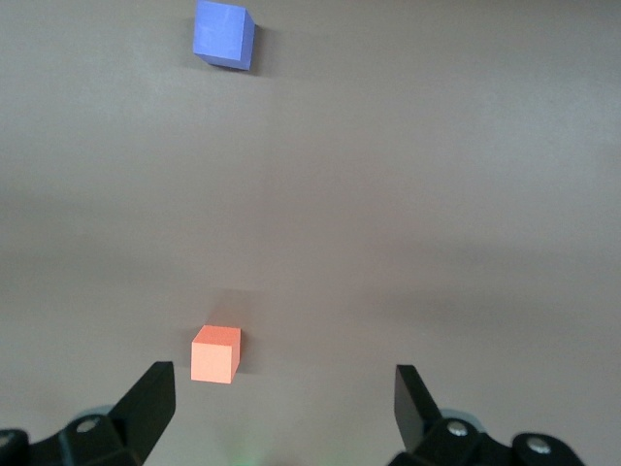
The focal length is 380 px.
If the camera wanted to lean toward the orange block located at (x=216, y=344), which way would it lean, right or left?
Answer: left
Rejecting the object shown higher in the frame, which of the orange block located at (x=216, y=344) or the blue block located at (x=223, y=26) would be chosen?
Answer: the orange block
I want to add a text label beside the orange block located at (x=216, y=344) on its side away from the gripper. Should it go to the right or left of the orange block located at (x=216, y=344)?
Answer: left
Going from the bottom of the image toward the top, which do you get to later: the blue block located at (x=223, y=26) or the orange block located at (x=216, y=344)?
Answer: the blue block
